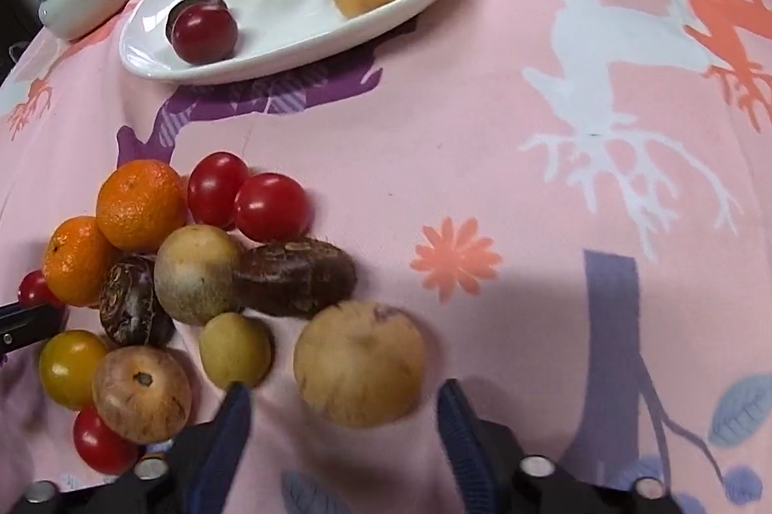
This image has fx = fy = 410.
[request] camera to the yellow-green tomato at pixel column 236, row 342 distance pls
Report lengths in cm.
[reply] 13.9
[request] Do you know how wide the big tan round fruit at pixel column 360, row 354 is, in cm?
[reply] 4.0
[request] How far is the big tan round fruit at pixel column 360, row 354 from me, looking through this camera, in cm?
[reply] 11.5
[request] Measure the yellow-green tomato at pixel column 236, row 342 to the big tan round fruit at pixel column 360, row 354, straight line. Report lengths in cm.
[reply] 4.9
